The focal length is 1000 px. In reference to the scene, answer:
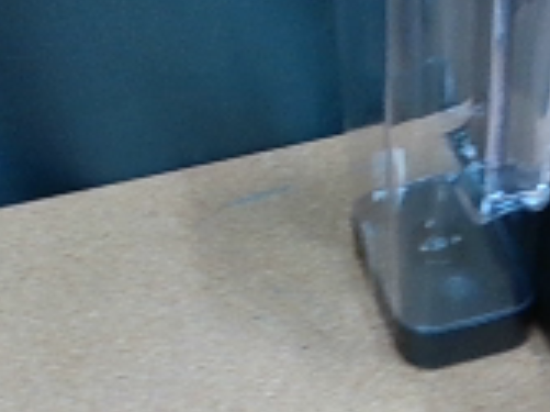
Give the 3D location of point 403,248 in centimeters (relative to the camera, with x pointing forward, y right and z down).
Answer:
(49.0, 6.3, 2.1)

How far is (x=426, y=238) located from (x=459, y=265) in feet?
0.087

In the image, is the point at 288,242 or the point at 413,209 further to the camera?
the point at 288,242

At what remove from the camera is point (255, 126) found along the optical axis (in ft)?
2.240

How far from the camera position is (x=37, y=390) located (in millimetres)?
557

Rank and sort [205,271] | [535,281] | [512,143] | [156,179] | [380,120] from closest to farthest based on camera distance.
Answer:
[512,143]
[380,120]
[535,281]
[205,271]
[156,179]

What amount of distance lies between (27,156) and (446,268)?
0.312 m

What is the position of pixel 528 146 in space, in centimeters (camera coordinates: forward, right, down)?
(39.2, 9.9, -2.3)

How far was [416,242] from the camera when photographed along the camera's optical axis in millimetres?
486

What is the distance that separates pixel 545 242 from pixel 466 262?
0.139 feet

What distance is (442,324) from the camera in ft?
1.697

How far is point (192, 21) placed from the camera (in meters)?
0.625

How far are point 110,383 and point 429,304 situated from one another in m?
0.182

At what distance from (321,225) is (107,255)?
13.6 cm

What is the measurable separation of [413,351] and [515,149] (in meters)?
0.171

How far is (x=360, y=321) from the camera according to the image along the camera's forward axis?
22.35 inches

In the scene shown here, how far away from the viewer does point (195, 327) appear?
1.899ft

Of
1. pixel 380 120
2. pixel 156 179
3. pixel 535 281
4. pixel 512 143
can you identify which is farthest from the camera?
pixel 156 179

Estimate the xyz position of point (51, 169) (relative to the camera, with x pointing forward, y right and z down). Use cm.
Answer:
(68.3, -15.1, -2.4)

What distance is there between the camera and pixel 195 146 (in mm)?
684

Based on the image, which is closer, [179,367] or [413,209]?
[413,209]

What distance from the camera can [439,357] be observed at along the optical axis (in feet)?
1.740

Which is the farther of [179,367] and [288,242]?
[288,242]
